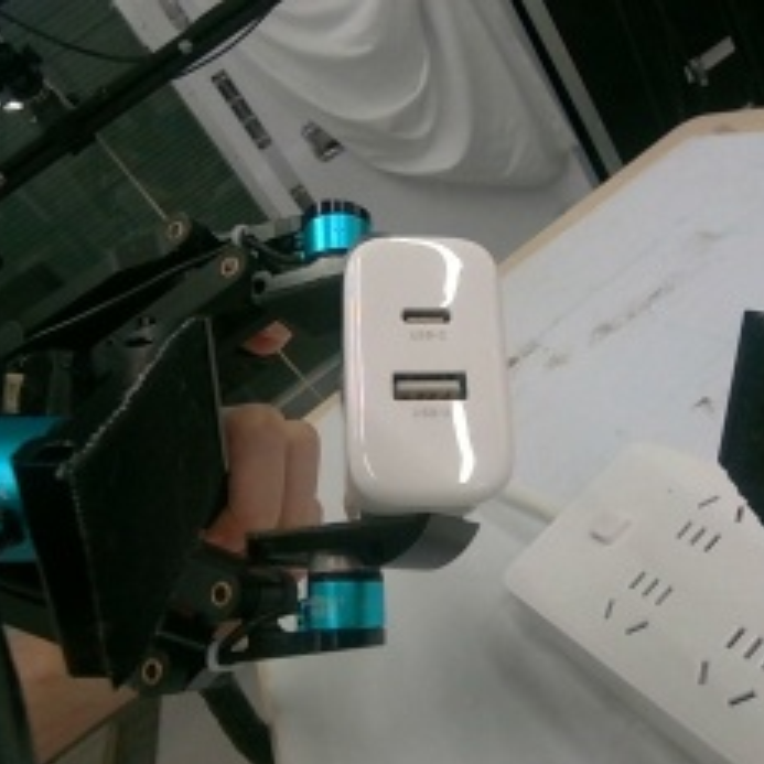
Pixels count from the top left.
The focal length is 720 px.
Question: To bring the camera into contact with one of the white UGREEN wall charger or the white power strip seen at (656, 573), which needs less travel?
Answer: The white UGREEN wall charger.

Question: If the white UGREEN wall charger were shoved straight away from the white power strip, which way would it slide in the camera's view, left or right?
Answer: Left.

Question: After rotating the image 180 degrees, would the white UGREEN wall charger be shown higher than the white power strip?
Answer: No.

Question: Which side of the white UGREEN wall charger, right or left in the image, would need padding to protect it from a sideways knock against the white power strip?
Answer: Right.

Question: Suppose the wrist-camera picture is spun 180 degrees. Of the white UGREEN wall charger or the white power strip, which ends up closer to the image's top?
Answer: The white power strip.

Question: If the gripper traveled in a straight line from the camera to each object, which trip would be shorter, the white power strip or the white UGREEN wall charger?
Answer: The white UGREEN wall charger.

